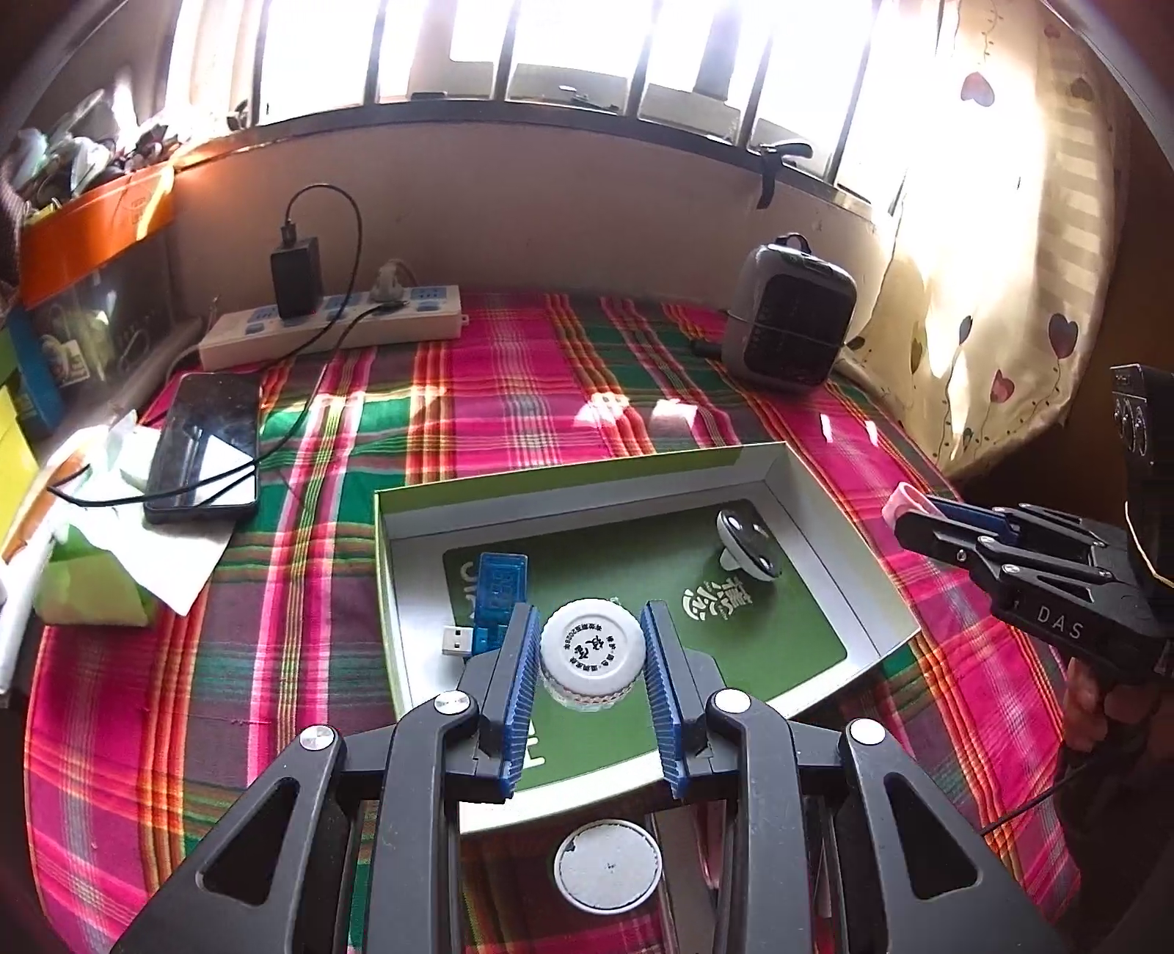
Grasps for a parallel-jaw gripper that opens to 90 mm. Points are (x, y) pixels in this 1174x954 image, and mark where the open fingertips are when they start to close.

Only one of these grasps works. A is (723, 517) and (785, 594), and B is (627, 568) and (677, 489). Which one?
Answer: A

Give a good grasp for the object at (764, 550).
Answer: [[712, 504], [795, 609]]

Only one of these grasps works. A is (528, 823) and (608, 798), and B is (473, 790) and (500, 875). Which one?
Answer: B

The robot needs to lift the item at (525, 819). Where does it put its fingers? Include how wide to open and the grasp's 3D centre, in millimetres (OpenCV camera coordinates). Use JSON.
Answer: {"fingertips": [[549, 783], [571, 844]], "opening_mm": 25, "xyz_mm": [-9, 113, 134]}

